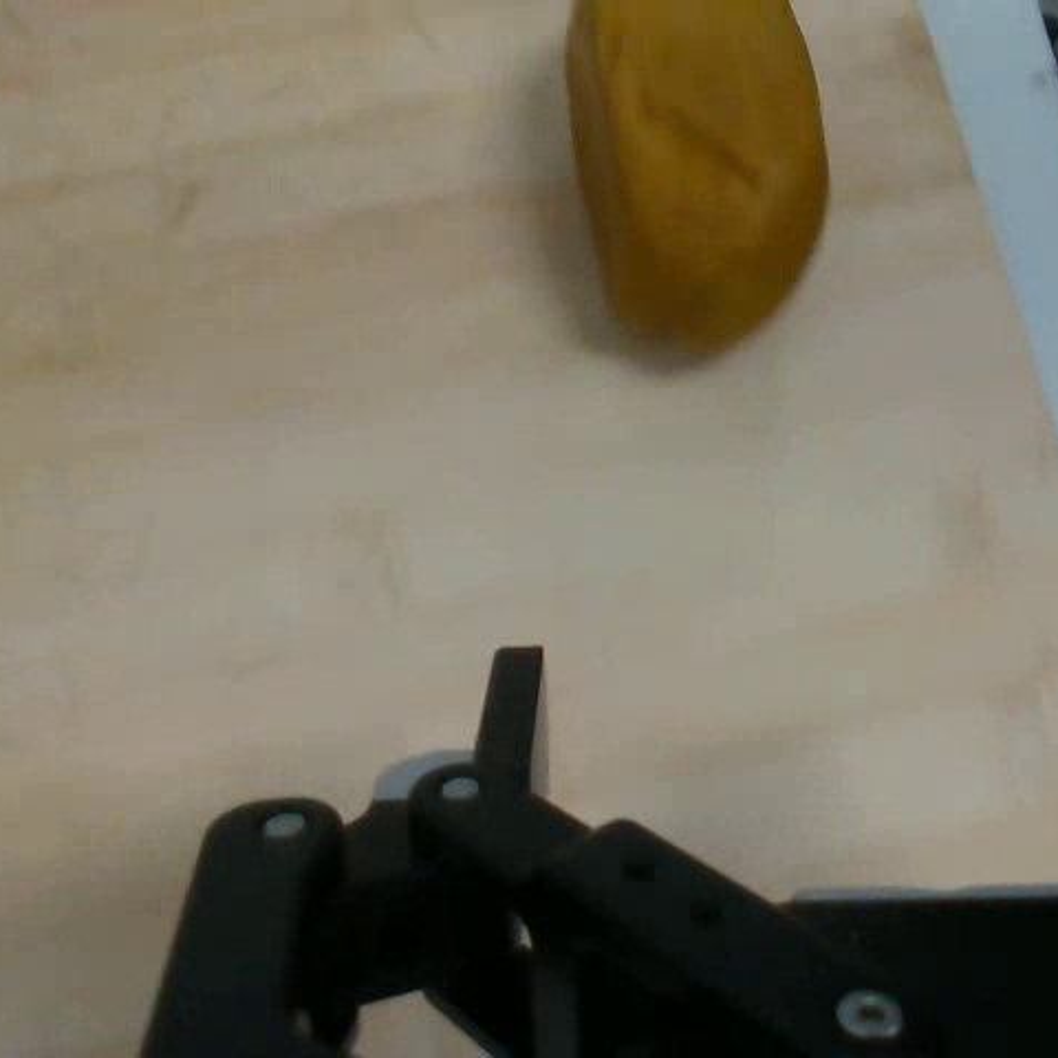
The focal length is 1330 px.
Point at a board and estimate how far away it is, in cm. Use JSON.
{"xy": [247, 441], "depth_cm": 29.9}
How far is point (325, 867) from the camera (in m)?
0.126
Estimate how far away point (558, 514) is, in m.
0.298
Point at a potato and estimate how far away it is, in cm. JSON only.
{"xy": [697, 162], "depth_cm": 27.1}
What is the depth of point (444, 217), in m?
0.317
